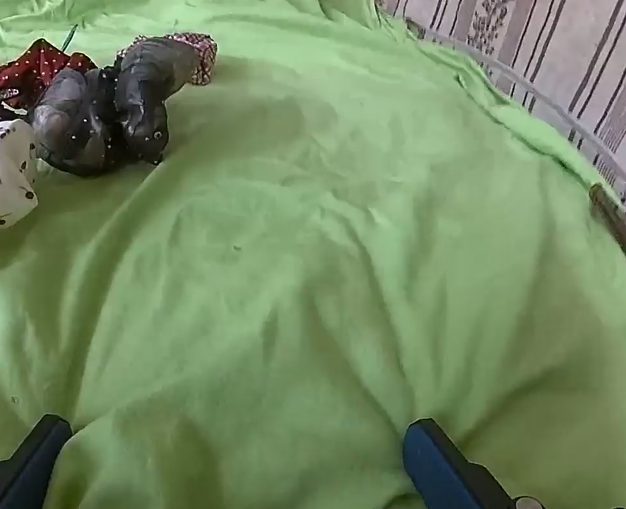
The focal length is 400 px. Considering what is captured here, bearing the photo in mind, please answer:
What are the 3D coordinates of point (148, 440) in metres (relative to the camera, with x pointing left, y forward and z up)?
(0.038, 0.081, -0.044)

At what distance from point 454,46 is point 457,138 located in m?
0.256

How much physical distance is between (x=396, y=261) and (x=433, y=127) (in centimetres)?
16.5

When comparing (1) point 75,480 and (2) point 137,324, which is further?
(2) point 137,324

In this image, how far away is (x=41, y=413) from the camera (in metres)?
0.079

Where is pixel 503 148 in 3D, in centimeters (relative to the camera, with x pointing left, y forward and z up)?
(-15.5, 28.6, 8.7)

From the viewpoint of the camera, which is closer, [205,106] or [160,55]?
[160,55]

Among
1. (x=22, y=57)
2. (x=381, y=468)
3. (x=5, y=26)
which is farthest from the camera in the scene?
(x=5, y=26)

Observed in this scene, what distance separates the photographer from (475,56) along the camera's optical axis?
1.334ft

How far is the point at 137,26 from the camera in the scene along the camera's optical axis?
0.410 meters

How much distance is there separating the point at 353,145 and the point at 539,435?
0.181m

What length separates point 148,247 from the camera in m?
0.136

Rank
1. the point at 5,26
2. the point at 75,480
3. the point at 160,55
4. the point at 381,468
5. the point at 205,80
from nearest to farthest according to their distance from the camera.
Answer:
1. the point at 75,480
2. the point at 381,468
3. the point at 160,55
4. the point at 205,80
5. the point at 5,26

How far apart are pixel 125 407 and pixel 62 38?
0.500 meters

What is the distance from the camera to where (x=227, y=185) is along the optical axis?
0.176m

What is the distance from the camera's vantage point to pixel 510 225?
195 millimetres

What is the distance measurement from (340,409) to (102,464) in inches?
2.43

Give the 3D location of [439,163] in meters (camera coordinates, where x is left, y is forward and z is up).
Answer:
(-0.079, 0.233, 0.057)

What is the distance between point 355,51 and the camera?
1.253 ft

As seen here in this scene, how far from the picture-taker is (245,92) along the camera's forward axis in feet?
0.895

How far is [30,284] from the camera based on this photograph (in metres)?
0.109

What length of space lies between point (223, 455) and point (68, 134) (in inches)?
6.37

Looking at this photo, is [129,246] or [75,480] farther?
[129,246]
